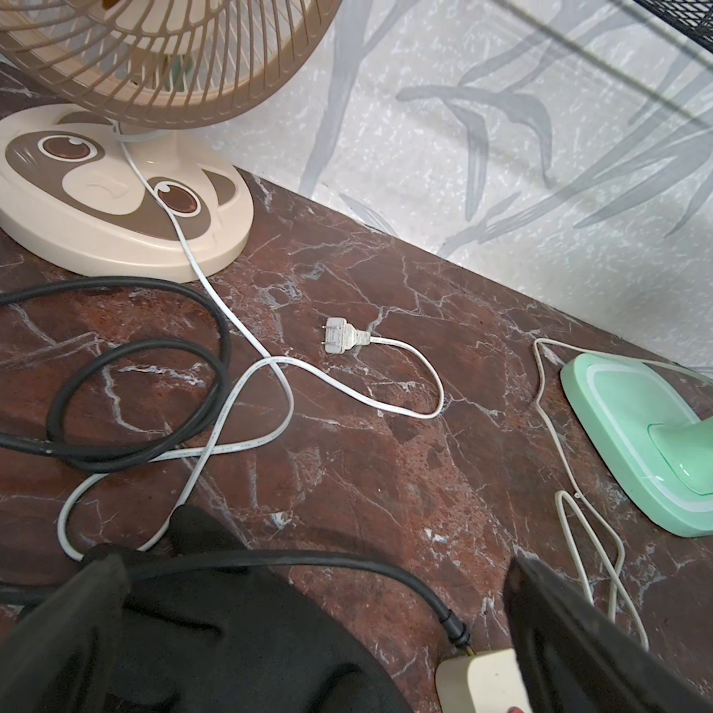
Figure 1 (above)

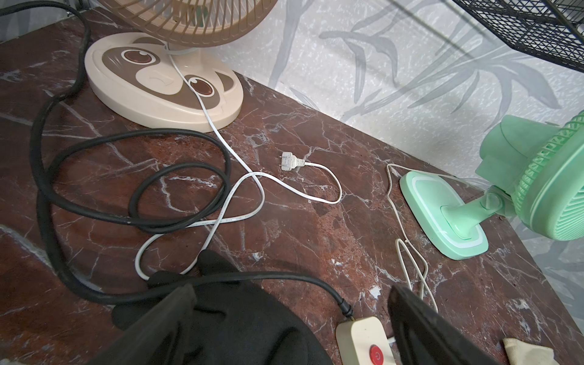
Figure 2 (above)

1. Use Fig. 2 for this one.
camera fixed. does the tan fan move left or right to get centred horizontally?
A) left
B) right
B
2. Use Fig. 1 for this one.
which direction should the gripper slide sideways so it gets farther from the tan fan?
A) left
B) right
B
